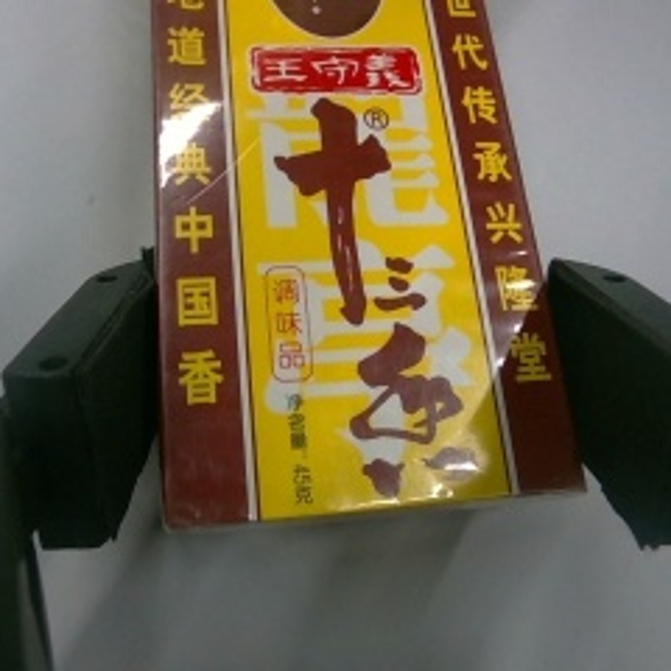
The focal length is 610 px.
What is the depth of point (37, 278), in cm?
10.4
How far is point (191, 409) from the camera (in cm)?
7.4
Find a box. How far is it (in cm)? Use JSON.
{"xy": [364, 384], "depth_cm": 7.8}
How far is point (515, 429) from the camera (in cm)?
7.9
